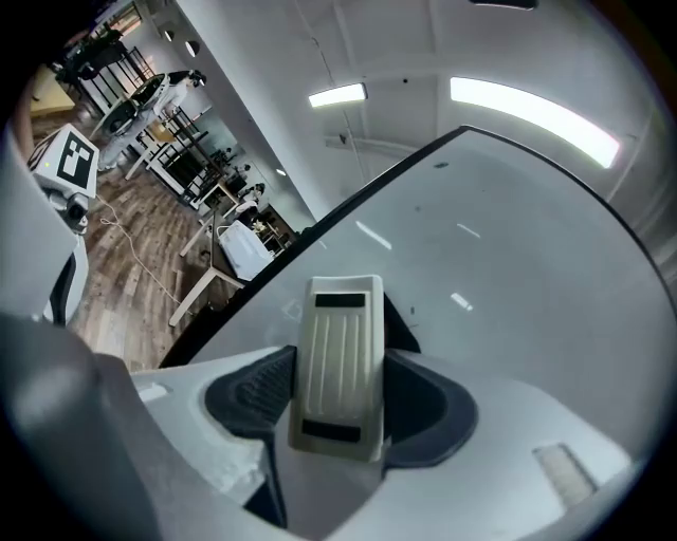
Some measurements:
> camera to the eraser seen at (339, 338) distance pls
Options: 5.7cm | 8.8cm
8.8cm
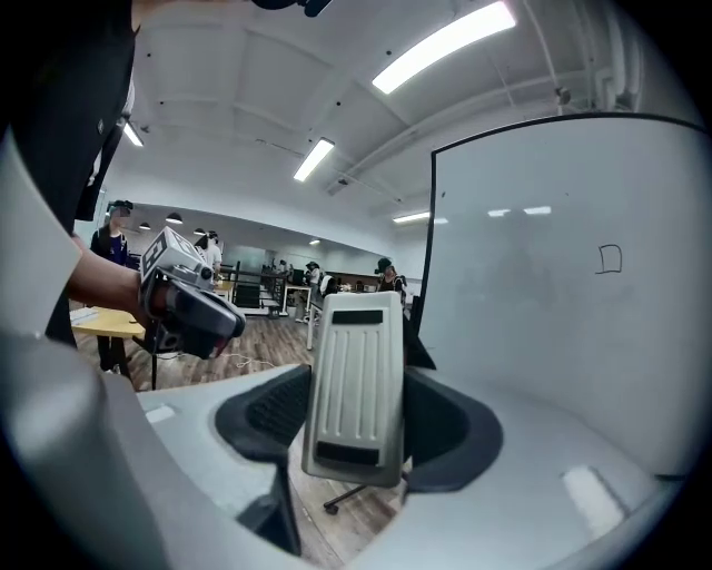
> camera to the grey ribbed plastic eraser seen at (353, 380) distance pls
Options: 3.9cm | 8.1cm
8.1cm
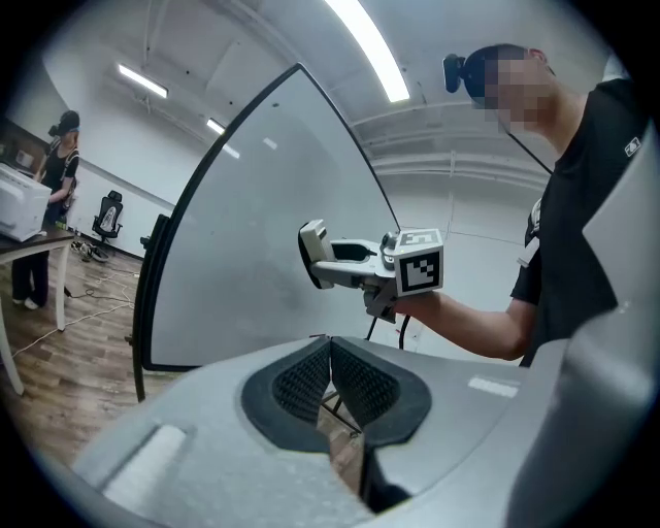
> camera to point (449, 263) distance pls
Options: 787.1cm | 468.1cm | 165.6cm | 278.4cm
165.6cm
